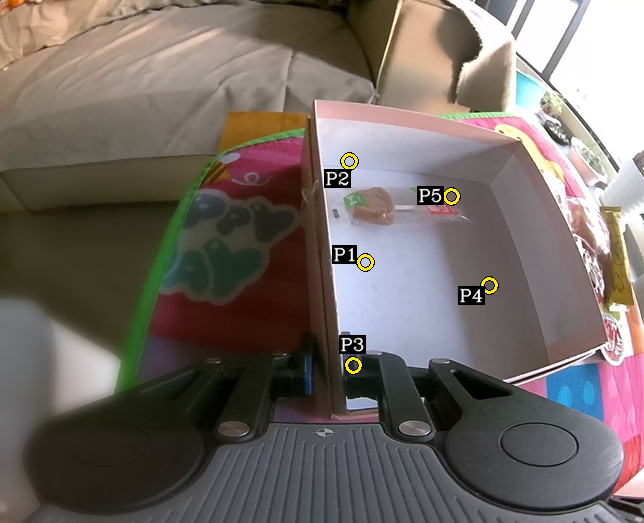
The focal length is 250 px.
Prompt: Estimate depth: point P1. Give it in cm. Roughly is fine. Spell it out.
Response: Nineteen centimetres

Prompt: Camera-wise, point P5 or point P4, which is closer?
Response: Point P4

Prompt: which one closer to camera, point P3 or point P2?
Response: Point P3

